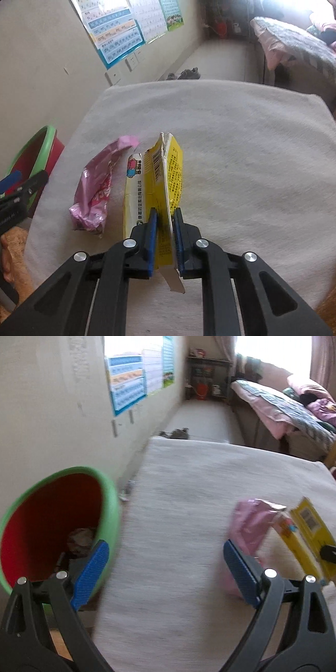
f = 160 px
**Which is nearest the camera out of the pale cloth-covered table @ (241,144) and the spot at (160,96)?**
the pale cloth-covered table @ (241,144)

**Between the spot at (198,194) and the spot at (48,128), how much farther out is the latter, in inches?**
3.8 in

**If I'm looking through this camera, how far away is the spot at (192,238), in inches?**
3.3 in

